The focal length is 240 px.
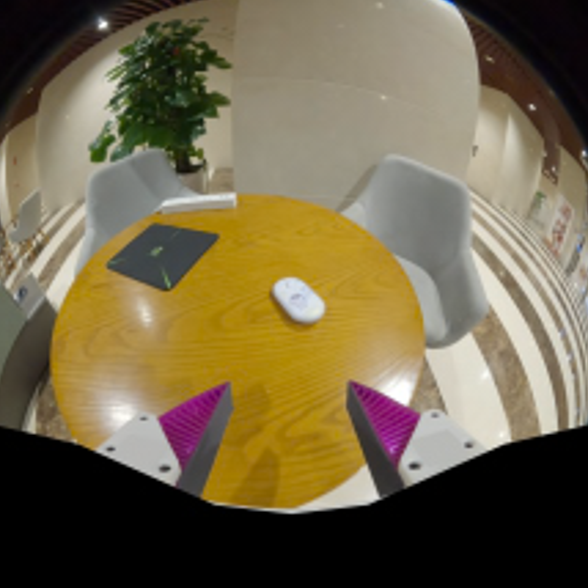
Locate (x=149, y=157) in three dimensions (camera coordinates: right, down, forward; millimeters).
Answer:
(-763, -725, 945)

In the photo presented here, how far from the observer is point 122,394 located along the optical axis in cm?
26.4

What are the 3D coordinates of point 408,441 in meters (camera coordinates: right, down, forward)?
(0.050, 0.064, 0.081)

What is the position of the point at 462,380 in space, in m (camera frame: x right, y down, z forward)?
(1.110, 0.563, 1.204)

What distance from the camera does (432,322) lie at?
0.821m

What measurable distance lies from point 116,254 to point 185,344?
370mm

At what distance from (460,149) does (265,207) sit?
1326 mm

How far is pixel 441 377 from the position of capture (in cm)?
122.8

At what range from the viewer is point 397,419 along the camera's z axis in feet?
0.335

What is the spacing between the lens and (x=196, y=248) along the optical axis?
1.659ft

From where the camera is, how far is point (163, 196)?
1070mm

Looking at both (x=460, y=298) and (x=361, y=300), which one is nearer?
(x=361, y=300)

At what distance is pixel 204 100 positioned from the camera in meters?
1.046

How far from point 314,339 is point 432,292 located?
82.7 cm

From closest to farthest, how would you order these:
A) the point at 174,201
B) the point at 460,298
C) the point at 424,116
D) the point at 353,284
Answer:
the point at 353,284 < the point at 174,201 < the point at 460,298 < the point at 424,116

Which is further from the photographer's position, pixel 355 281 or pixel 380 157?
pixel 380 157

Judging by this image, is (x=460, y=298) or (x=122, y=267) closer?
(x=122, y=267)

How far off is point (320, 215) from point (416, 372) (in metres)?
0.477

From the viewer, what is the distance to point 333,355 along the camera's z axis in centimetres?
34.5

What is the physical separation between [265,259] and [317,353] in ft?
0.766

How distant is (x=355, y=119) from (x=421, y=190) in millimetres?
461

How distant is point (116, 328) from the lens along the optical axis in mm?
343

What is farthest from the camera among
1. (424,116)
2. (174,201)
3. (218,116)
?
(218,116)
